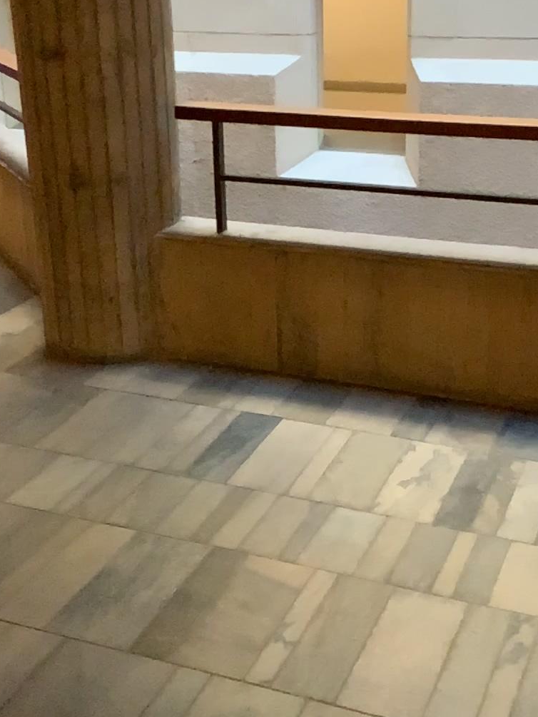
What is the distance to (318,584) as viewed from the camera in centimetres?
281

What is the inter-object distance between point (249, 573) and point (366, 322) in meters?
1.21

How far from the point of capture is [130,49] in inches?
147

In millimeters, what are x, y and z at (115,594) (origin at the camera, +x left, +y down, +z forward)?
(371, 570, 2790)

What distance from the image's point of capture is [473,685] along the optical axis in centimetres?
244

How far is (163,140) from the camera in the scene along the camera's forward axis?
3.91 metres

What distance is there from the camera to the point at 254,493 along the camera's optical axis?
3.23 metres

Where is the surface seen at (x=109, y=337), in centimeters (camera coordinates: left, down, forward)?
(57, -7, 410)

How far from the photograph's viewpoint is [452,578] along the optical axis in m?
2.82

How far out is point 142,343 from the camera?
4133 mm

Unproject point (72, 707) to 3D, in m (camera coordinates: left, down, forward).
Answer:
(0.41, 0.72, 2.42)

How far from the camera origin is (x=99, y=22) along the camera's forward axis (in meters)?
3.66

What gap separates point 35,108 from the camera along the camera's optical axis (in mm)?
3772
